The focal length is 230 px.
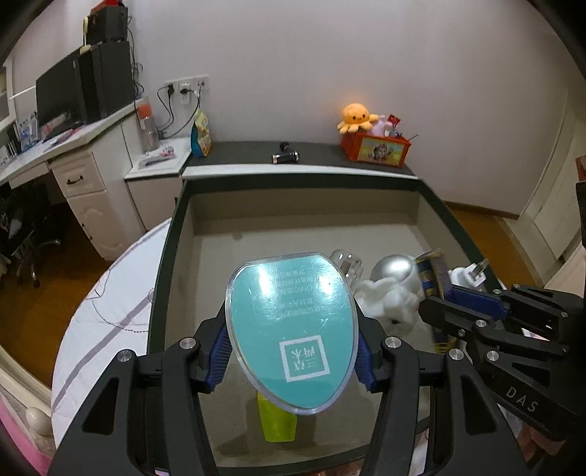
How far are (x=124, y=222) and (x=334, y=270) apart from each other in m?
1.11

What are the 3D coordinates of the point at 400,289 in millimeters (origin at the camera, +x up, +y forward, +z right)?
(-34, 139, 77)

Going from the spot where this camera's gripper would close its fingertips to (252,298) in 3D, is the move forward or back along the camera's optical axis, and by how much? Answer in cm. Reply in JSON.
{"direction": "back", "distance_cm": 4.0}

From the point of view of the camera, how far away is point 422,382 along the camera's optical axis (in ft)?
0.20

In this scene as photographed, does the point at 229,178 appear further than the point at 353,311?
Yes

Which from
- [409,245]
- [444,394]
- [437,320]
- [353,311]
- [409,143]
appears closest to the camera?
[444,394]

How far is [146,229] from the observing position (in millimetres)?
1076

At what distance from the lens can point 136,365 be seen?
6.0cm

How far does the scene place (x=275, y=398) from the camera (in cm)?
6.5

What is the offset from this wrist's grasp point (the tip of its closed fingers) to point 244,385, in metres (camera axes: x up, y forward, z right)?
(-0.067, 0.003, -0.030)

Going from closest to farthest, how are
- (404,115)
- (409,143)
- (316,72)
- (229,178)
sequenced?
(229,178) → (316,72) → (409,143) → (404,115)

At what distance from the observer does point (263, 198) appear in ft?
0.76

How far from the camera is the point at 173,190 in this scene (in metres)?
0.92

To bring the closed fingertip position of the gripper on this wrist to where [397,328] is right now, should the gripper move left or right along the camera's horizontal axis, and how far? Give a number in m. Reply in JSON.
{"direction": "right", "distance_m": 0.081}

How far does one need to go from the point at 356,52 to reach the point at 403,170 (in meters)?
0.70

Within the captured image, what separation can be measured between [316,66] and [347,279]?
1.17 meters

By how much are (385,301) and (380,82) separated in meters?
1.30

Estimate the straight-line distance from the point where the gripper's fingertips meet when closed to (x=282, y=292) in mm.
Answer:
41

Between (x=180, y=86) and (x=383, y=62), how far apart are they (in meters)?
1.09

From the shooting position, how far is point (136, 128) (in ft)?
2.80

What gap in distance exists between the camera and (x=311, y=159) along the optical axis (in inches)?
40.81

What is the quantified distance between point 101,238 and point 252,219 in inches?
44.25

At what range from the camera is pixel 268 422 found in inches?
4.01

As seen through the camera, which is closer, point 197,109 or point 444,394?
point 444,394

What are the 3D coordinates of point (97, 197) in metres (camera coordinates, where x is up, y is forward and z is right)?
(0.186, 0.706, -0.821)

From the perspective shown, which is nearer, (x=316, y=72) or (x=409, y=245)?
(x=409, y=245)

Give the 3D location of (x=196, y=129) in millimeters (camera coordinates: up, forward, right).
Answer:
(519, 902, -424)
